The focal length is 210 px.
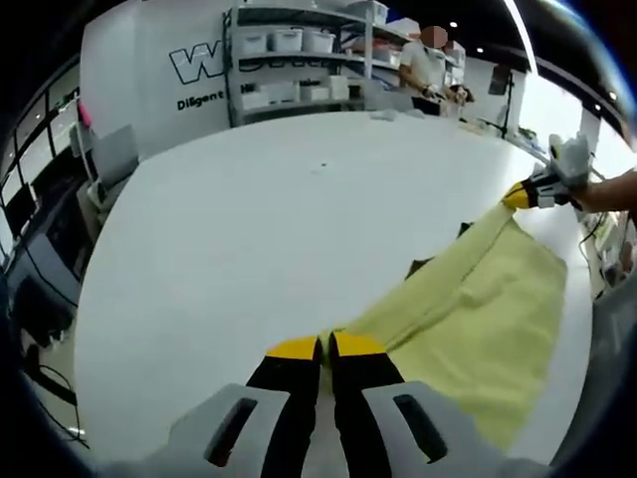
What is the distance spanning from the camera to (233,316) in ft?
0.526

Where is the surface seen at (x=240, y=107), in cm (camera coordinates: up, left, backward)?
(118.0, 73.5, -152.4)

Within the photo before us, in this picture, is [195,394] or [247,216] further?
[247,216]

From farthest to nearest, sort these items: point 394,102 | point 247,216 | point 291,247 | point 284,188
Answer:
1. point 394,102
2. point 284,188
3. point 247,216
4. point 291,247

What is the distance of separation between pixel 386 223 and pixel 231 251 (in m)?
0.186

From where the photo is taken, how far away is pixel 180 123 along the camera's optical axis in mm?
1634

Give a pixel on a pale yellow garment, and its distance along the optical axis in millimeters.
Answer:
(468, 309), 143 millimeters

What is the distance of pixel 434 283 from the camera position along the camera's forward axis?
0.529 ft

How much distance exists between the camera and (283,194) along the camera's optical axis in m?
0.305

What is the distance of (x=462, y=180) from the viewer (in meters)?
0.369

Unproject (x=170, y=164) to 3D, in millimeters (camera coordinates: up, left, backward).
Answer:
(215, 441, -470)

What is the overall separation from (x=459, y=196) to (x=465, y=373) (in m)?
0.308

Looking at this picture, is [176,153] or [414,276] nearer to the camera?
[414,276]

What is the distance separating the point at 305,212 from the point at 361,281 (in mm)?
123

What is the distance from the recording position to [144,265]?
19.6 centimetres

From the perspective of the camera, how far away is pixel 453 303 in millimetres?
148

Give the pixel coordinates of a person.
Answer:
[428, 65]

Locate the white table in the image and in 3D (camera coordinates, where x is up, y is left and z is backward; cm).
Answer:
(249,219), at (2.5, 9.4, -26.1)

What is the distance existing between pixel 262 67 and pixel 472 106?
4.460 m

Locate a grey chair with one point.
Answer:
(114, 152)

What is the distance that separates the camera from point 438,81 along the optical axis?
113.9 cm
